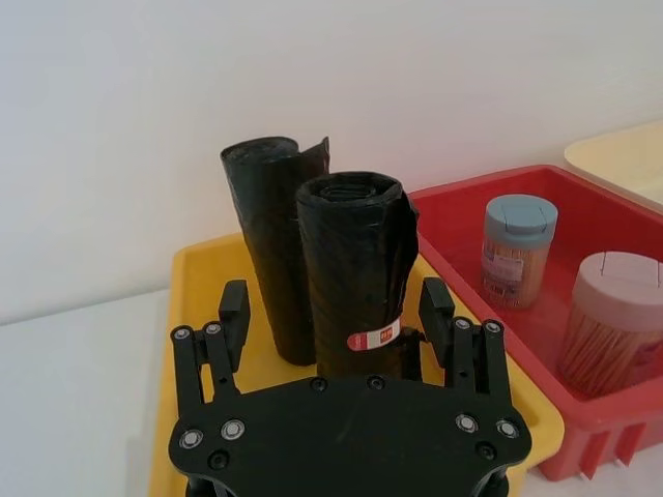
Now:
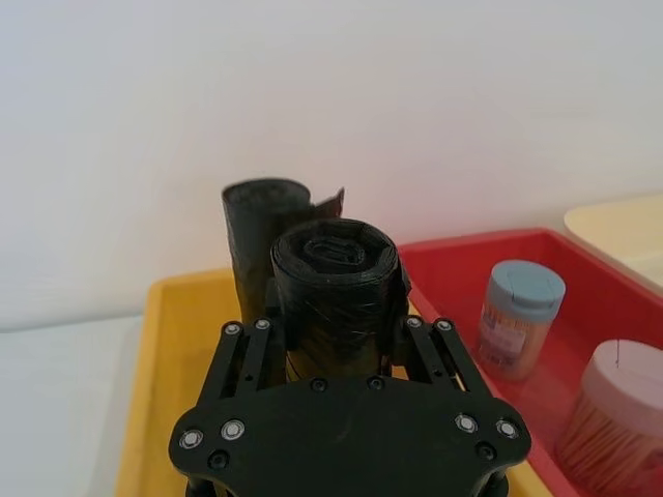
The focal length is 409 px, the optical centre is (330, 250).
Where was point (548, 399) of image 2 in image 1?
[553, 321]
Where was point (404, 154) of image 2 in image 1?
[397, 107]
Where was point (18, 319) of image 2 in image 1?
[65, 300]
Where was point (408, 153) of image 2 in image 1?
[401, 106]
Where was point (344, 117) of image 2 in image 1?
[334, 78]
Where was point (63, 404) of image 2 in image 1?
[113, 364]
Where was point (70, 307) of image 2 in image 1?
[109, 285]
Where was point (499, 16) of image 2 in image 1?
out of view
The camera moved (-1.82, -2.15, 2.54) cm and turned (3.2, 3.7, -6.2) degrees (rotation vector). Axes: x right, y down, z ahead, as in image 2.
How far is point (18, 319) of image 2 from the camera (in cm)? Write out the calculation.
In image 1: (65, 300)
Lens distortion: small
With the camera's turn undone = (65, 300) rotated by (-3.2, -3.7, 6.2) degrees = (18, 294)
Shift in y = 294 - 319 = -25 px
Pixels from centre = 294 - 250 = 44 px
Depth = (focal length * move down - pixels from centre * move ahead) / shift = (409 * (-2.15) - 44 * 2.54) / (-25) = (-879.35 - 111.76) / (-25) = -991.11 / (-25) = 39.6 cm
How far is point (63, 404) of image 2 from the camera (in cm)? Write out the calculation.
In image 1: (113, 364)
Lens distortion: small
With the camera's turn undone = (113, 364) rotated by (-3.2, -3.7, 6.2) degrees = (61, 367)
Shift in y = 367 - 404 = -37 px
Pixels from centre = 367 - 250 = 117 px
Depth = (focal length * move down - pixels from centre * move ahead) / shift = (409 * (-2.15) - 117 * 2.54) / (-37) = (-879.35 - 297.18) / (-37) = -1176.53 / (-37) = 31.8 cm
